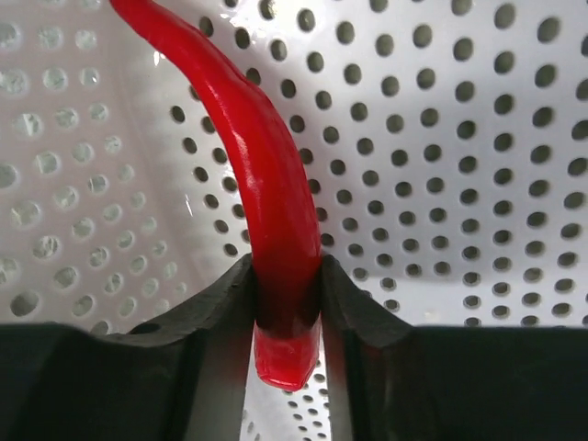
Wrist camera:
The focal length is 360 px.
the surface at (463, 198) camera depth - 12.4 centimetres
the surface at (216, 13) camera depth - 11.0 centimetres
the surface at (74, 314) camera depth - 11.2 centimetres
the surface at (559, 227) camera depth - 12.3 centimetres
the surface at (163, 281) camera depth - 14.6 centimetres
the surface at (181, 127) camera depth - 13.2 centimetres
